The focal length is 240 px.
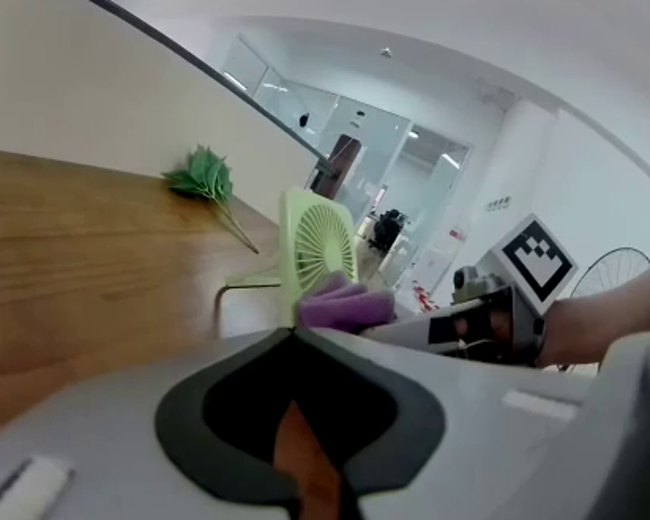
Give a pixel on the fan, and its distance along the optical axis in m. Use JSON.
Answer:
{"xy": [317, 254], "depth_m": 0.226}

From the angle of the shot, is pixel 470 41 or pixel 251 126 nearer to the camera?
pixel 251 126

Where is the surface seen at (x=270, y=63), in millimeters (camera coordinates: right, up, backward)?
(-830, 3220, -3022)

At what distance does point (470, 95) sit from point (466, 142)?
0.700 m

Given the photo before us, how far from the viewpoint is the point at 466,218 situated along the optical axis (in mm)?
2567

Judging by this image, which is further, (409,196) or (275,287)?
(409,196)

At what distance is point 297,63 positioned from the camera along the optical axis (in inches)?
125.33

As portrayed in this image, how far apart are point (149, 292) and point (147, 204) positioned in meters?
0.202

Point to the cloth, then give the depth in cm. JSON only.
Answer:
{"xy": [344, 308], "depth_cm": 18.1}

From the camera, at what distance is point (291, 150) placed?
81.6 cm

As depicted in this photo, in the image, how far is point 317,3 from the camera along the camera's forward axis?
1.355 metres

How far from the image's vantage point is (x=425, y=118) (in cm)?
289.7

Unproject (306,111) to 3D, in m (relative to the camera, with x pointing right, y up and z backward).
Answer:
(-0.257, 2.491, -3.484)

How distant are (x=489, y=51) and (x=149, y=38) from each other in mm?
1971

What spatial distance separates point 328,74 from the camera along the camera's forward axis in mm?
3106

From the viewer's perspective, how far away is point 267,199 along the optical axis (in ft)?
2.806

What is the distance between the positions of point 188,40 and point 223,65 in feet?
2.023

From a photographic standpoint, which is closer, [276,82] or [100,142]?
[100,142]

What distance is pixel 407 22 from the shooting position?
1.206 m
